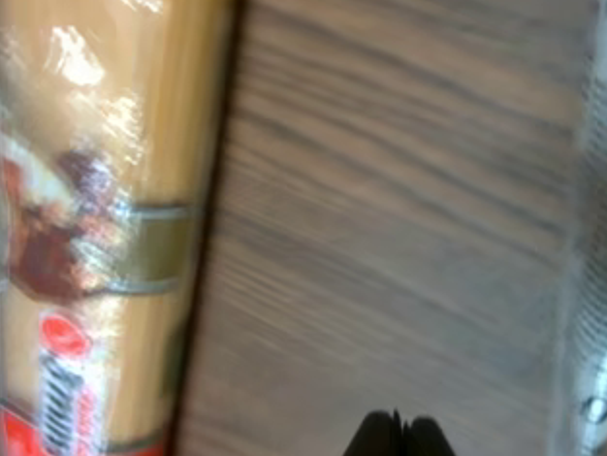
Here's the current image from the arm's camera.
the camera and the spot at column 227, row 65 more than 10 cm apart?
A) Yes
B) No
A
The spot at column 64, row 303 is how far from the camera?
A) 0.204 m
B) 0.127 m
A
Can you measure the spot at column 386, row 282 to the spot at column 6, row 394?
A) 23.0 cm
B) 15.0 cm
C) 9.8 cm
B
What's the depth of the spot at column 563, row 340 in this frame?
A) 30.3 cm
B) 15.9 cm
B
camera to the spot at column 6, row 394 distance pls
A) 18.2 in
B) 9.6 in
B
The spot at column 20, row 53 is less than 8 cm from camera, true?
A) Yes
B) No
B
